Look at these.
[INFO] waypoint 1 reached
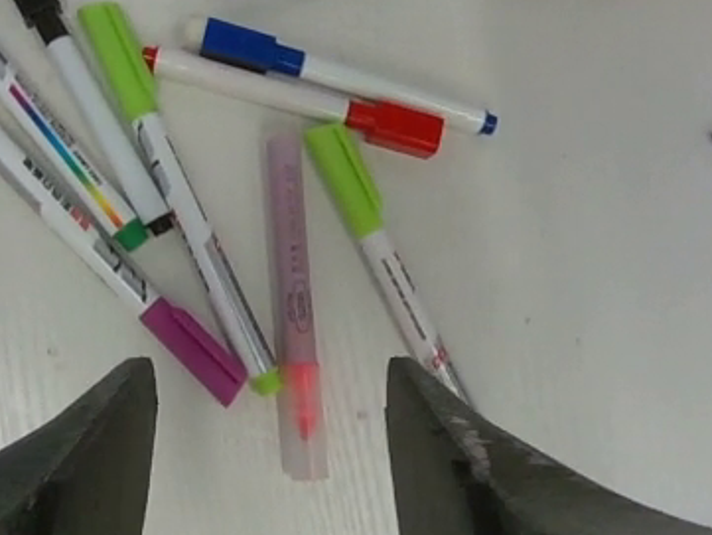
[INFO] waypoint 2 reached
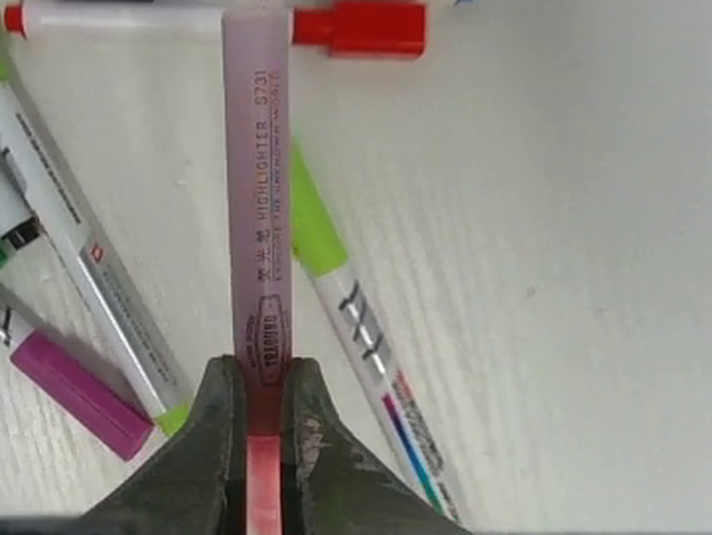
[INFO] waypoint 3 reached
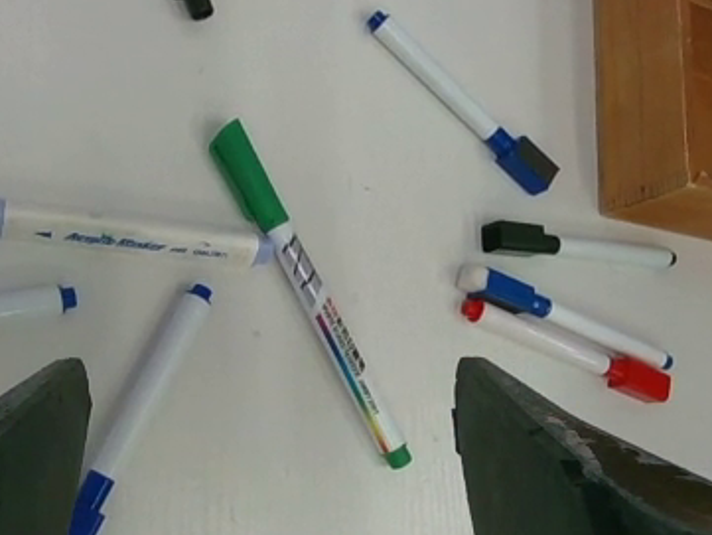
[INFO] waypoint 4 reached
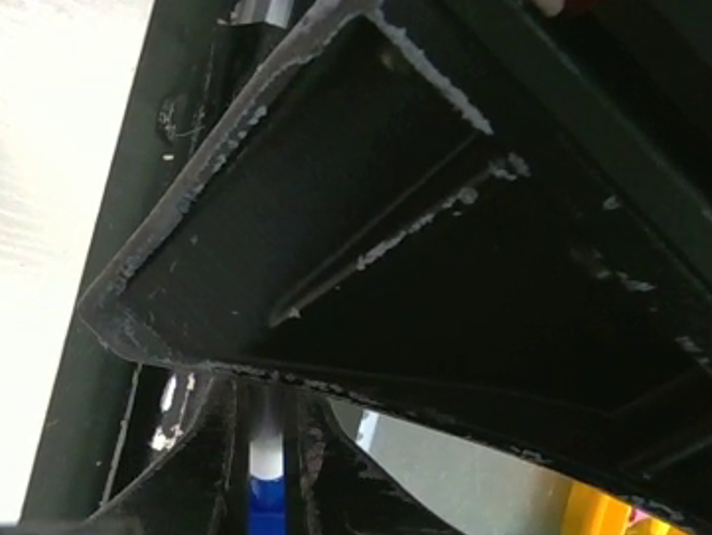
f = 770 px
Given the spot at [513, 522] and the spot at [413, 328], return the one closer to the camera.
the spot at [413, 328]
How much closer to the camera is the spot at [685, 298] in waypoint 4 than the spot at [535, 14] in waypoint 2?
0.134m
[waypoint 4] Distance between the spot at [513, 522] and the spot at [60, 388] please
approx. 0.329m
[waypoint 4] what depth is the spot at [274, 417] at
approx. 0.125m
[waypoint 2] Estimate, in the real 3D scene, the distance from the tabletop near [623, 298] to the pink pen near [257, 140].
approx. 0.132m
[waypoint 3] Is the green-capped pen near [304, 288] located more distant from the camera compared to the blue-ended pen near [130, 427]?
yes
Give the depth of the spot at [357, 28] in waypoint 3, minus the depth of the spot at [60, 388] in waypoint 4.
0.072m
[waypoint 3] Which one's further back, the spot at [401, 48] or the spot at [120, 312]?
the spot at [401, 48]
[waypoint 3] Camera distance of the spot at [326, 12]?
approx. 0.315m
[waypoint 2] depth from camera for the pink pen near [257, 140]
approx. 0.131m
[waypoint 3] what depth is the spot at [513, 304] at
approx. 0.317m
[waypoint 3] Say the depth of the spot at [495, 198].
approx. 0.337m
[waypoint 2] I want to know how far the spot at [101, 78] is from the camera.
approx. 0.192m
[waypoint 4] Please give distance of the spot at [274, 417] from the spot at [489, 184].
approx. 0.060m
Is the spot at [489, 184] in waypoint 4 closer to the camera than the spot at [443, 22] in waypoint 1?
yes
